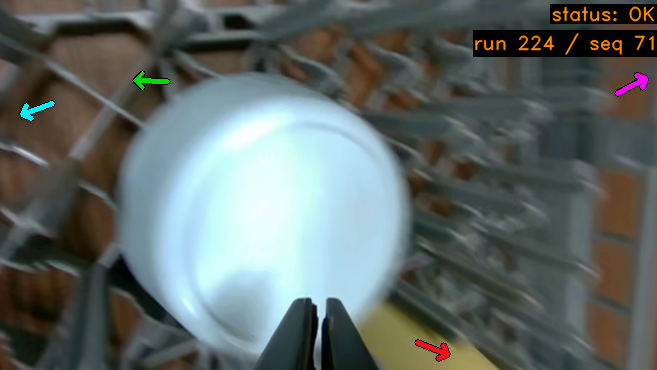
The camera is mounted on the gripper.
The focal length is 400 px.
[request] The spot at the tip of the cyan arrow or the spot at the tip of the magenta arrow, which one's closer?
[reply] Should be the spot at the tip of the cyan arrow.
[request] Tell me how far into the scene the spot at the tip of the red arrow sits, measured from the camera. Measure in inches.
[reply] Maybe 5.8 inches.
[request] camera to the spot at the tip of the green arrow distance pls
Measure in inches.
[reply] Maybe 6.2 inches.
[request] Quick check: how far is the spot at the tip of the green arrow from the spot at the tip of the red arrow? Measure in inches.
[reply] Somewhere around 6.4 inches.
